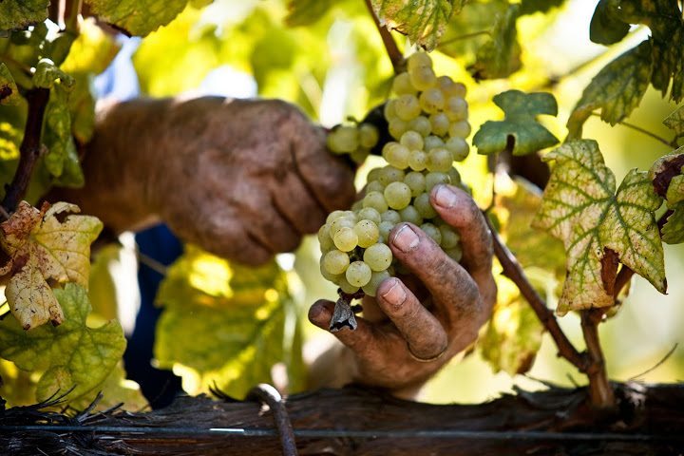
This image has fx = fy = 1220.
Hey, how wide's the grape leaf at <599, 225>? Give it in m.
0.082 m

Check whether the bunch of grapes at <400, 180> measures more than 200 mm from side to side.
no

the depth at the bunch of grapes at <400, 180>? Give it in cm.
65.2 cm

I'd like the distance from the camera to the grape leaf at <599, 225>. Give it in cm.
61.0 cm

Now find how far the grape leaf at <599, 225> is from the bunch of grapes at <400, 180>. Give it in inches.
4.3 in

